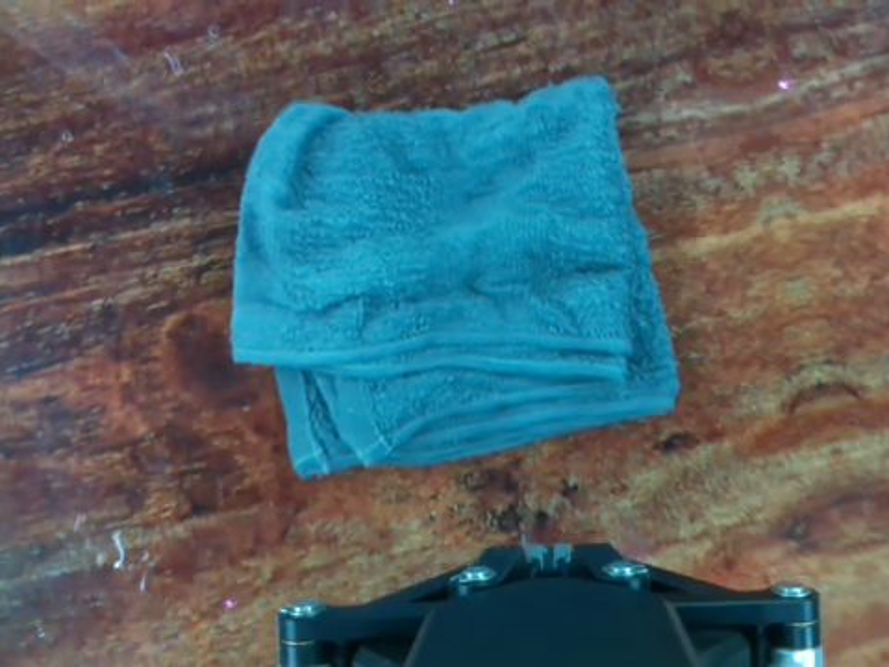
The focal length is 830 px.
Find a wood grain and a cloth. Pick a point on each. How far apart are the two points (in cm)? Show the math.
Wood grain: pixel (888, 460), depth: about 40.5 cm
Cloth: pixel (447, 308), depth: about 38.4 cm
Offset in the image plane: about 22.2 cm
Depth offset = 40.5 - 38.4 = 2.1 cm
Distance = sqrt(offset in the image plane^2 + depth offset^2) = sqrt(22.2^2 + 2.1^2) = 22.3 cm
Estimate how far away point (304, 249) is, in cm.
37.3
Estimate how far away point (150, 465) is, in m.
0.41
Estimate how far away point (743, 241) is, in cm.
41.0
